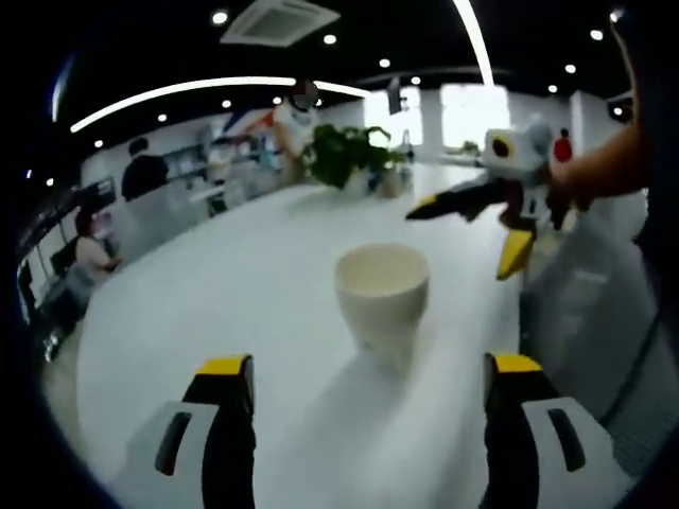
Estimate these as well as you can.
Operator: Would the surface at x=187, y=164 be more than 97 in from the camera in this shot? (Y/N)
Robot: Y
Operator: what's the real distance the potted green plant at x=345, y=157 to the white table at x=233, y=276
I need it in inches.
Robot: Straight line: 20.5 in.
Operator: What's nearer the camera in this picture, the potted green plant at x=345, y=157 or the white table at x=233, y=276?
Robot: The closer one is the white table.
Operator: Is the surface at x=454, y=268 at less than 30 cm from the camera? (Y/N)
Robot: N
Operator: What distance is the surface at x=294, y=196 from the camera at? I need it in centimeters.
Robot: It's roughly 101.8 cm from the lens.
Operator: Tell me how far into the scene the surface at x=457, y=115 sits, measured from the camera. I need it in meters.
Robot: Approximately 4.106 m.
